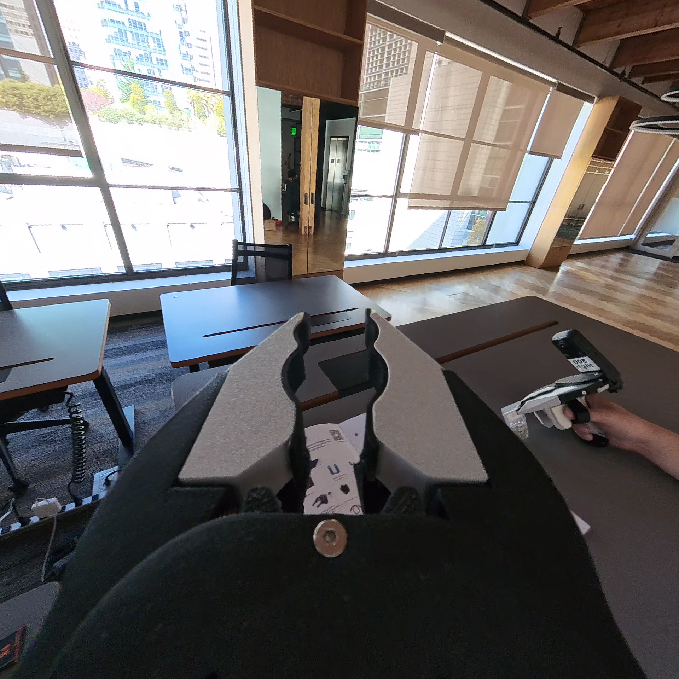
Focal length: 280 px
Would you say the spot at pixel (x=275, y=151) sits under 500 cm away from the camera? Yes.
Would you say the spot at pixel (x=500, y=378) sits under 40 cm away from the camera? No.
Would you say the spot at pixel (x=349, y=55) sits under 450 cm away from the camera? Yes.
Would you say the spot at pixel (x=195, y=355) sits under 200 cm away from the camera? Yes.
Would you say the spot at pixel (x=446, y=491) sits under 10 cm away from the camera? Yes.
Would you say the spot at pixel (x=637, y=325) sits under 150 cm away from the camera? No.
